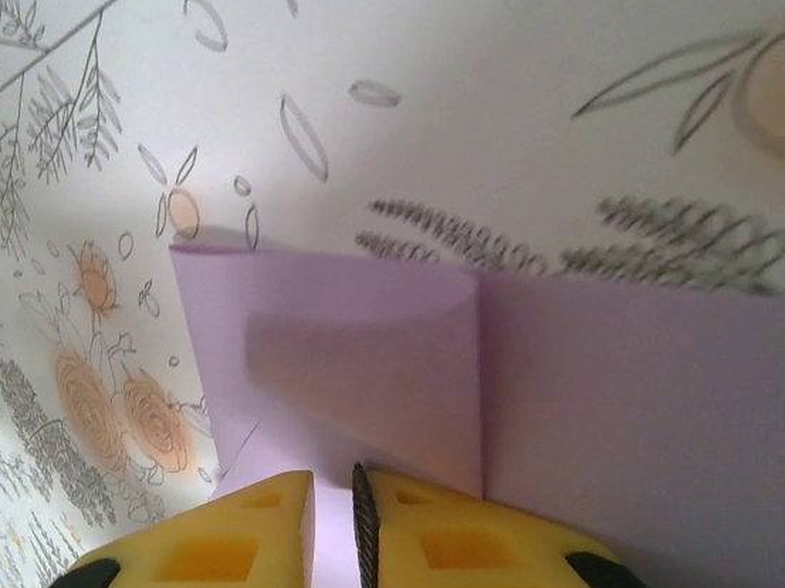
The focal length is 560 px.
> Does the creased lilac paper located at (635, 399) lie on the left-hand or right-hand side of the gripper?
right
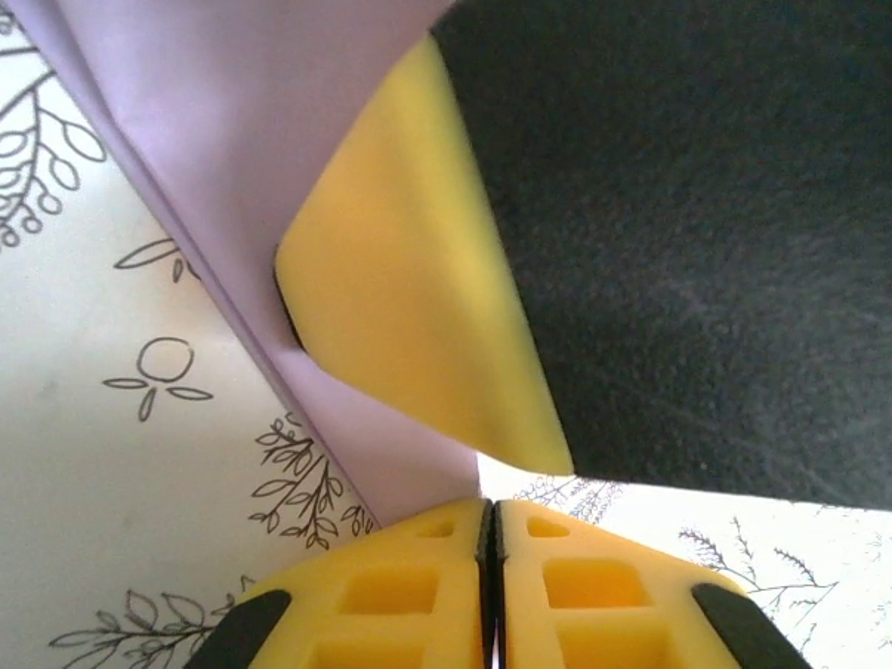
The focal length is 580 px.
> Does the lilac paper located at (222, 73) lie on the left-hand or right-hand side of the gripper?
left
